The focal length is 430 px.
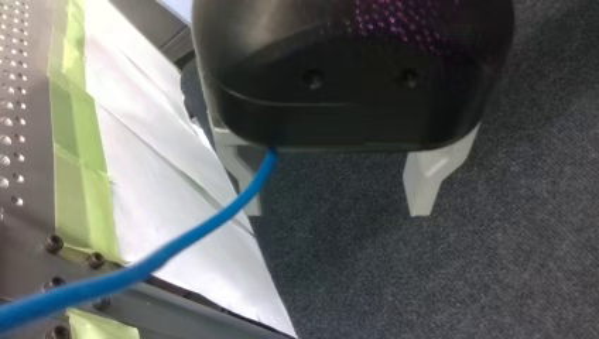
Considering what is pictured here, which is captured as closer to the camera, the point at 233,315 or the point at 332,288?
the point at 233,315

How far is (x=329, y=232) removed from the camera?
0.600 metres

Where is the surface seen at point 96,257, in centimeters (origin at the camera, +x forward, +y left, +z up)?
(26.8, 12.9, -4.7)

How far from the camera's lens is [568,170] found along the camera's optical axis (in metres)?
0.478

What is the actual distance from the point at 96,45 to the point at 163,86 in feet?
0.651

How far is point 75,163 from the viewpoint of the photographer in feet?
1.055

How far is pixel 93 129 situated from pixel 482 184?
42.9cm

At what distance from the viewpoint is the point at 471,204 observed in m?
0.516

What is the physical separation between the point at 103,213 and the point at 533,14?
24.52 inches

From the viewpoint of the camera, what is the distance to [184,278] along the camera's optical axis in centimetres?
35.6

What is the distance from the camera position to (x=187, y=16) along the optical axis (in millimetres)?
832

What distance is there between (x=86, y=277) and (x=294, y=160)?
483 mm

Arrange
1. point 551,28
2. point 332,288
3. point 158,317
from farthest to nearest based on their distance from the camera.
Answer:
point 551,28 → point 332,288 → point 158,317

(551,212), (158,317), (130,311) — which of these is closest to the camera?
(130,311)

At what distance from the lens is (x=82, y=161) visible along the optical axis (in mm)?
332

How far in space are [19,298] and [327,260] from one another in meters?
0.408

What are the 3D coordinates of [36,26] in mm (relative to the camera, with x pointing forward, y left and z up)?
(414, 259, 152)

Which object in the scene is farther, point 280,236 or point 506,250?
point 280,236

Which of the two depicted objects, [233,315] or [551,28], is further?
[551,28]

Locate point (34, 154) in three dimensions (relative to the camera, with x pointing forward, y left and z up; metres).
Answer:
(0.285, 0.178, 0.019)

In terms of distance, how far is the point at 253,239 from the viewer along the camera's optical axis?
24.54 inches

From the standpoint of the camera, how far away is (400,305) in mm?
495

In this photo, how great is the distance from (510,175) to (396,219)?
146 millimetres
